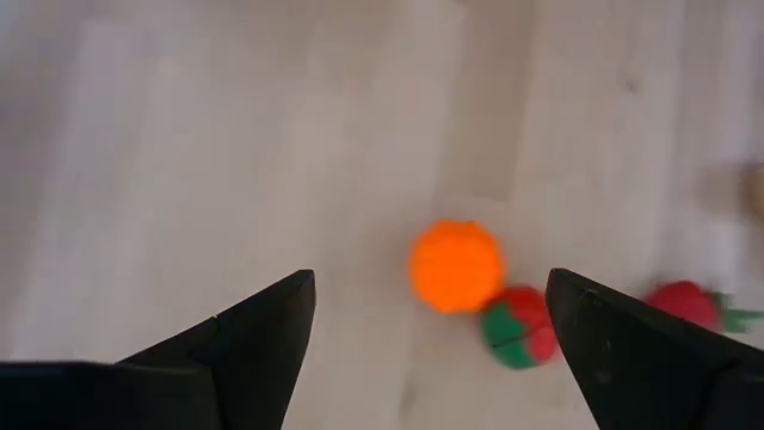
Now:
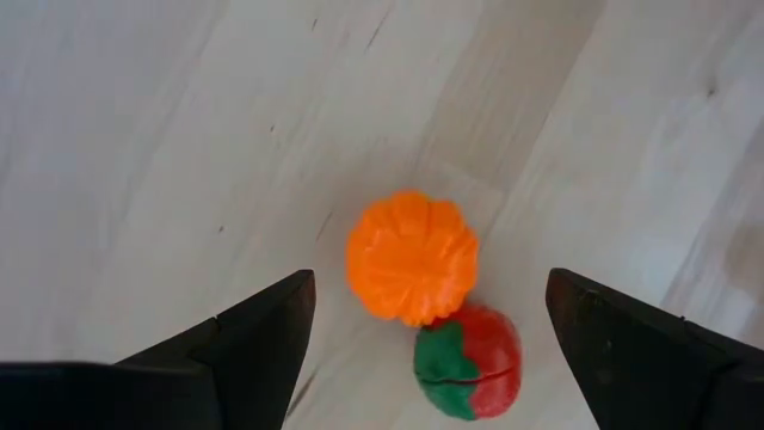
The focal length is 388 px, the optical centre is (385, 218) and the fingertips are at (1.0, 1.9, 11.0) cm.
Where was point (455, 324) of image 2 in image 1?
[503, 300]
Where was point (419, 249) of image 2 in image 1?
[459, 258]
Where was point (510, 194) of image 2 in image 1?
[510, 202]
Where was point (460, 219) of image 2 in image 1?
[480, 231]
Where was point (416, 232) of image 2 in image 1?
[453, 248]
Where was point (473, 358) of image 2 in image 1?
[523, 320]
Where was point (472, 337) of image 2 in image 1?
[518, 306]
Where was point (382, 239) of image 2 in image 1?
[431, 258]
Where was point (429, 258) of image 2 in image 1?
[467, 263]
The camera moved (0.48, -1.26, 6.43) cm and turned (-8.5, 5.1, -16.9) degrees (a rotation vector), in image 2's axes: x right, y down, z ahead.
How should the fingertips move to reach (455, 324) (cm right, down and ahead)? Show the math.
Match in image 1: (503, 300)
Lens distortion: small
Without the rotation = (503, 300) rotated by (8.5, -5.1, 16.9) degrees = (445, 265)
Shift in y = 265 - 324 = -59 px
Pixels from centre = 265 - 218 = 47 px
Depth = (focal length · move down - pixels from centre · move ahead) / shift = (388 · (-1.26) - 47 · 6.43) / (-59) = (-488.88 - 302.21) / (-59) = -791.09 / (-59) = 13.4 cm
Right of the camera = (x - centre x) · depth / focal length = (455 - 385) · 13.4 / 388 = 2.4 cm
Down from the camera = (y - centre y) · depth / focal length = (324 - 218) · 13.4 / 388 = 3.7 cm
Offset = (right, down, depth) - fingertips = (2.4, 3.7, 13.4) - (1.0, 1.9, 11.0) = (1.4, 1.8, 2.4) cm
Is that point where the fingertips would close? no
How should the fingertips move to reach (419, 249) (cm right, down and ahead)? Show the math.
Match in image 1: (459, 258)
Lens distortion: small
Without the rotation = (459, 258) rotated by (8.5, -5.1, 16.9) degrees = (418, 215)
Shift in y = 215 - 249 = -34 px
Pixels from centre = 215 - 218 = -3 px
Depth = (focal length · move down - pixels from centre · move ahead) / shift = (388 · (-1.26) - (-3) · 6.43) / (-34) = (-488.88 - (-19.29)) / (-34) = -469.59 / (-34) = 13.8 cm
Right of the camera = (x - centre x) · depth / focal length = (419 - 385) · 13.8 / 388 = 1.2 cm
Down from the camera = (y - centre y) · depth / focal length = (249 - 218) · 13.8 / 388 = 1.1 cm
Offset = (right, down, depth) - fingertips = (1.2, 1.1, 13.8) - (1.0, 1.9, 11.0) = (0.2, -0.8, 2.8) cm
Is that point where the fingertips would close? no
